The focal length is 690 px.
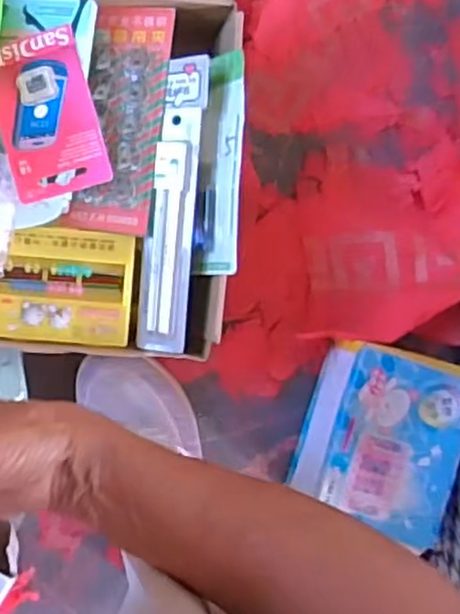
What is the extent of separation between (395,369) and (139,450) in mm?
303

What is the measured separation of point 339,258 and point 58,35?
0.304m

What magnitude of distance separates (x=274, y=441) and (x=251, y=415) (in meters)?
0.034

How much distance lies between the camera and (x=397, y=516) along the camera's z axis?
2.003 ft

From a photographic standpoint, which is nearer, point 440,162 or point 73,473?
point 73,473

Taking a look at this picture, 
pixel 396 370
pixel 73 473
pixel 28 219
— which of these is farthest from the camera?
pixel 396 370

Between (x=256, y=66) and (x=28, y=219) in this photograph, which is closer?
(x=28, y=219)

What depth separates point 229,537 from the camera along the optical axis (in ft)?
1.107

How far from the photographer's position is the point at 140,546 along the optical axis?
1.112ft

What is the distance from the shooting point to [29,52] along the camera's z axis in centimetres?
51.1

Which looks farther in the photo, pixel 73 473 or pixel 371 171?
pixel 371 171

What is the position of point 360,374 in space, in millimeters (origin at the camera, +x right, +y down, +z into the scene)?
(99, 52, 585)

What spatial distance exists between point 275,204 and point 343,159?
0.076 m

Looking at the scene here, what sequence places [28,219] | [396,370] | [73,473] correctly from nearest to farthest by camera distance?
[73,473], [28,219], [396,370]

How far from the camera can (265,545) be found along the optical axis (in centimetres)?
33.6

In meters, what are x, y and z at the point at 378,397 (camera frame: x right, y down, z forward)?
(0.113, 0.071, 0.594)

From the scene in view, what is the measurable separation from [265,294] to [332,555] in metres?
0.312

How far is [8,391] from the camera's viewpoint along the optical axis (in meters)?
0.542

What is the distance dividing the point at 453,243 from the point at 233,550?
0.371 meters

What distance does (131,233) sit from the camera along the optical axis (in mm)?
538

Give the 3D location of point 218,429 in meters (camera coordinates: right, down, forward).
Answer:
(-0.014, 0.106, 0.623)

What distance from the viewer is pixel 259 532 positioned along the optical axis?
339mm

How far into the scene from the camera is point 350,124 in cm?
63.3
